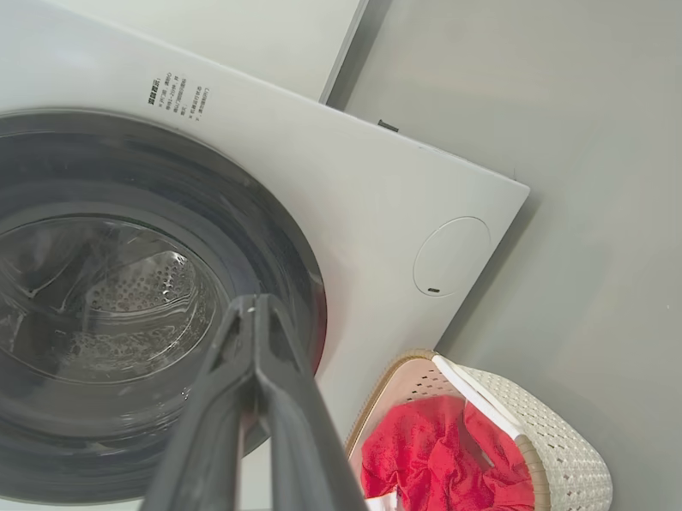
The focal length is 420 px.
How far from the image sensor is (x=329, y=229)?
482 millimetres

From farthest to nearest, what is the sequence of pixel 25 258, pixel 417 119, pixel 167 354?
pixel 417 119, pixel 167 354, pixel 25 258

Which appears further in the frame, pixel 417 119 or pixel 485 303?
pixel 417 119

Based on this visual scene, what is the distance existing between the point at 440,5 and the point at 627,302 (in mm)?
710

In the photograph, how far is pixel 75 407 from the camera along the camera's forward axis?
0.475m

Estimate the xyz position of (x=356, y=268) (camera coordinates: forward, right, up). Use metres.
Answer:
(0.518, 0.017, -0.017)

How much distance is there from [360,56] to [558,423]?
1.036m

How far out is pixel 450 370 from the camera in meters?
0.444

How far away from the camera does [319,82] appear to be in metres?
1.102

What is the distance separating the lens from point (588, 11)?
2.019 ft

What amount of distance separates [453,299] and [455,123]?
1.133ft

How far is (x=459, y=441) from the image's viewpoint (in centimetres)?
49.5

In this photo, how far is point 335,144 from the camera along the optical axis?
1.475 ft

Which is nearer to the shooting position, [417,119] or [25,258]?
[25,258]

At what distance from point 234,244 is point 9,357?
0.290m

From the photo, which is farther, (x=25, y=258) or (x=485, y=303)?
(x=485, y=303)

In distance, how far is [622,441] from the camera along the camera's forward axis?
44.5 centimetres

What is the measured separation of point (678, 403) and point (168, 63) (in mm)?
549

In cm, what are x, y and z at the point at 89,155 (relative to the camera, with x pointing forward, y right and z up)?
(34.1, -21.3, 8.6)

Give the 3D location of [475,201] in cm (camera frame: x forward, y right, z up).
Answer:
(54.8, 15.8, 6.3)

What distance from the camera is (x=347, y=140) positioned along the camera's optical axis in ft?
1.483

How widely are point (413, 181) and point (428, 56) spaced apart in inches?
20.77

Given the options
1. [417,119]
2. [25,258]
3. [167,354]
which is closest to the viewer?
[25,258]
